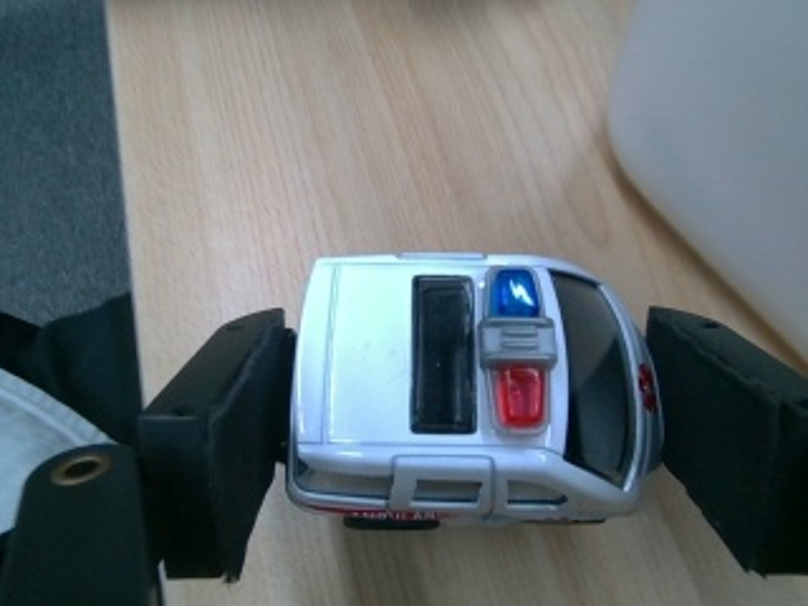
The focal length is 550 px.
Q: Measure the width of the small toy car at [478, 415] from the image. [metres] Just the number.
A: 0.056
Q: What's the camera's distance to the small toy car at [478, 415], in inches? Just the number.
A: 3.1
